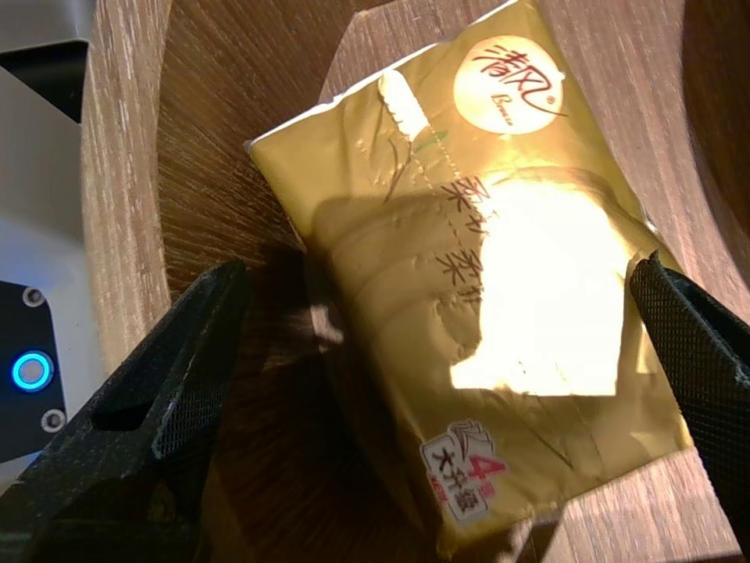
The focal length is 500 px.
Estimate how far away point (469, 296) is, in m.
0.122
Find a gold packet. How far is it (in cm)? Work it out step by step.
Position in the image: (462, 206)
Endpoints: (363, 351), (638, 203)
Apparent size = √((638 - 363)² + (351 - 203)²) = 312 px
True size ≈ 8.0 cm
Distance from the camera = focal length × true size / apparent size = 500 × 8.0 / 312 = 12.8 cm
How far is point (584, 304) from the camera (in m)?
0.119
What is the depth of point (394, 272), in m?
0.127
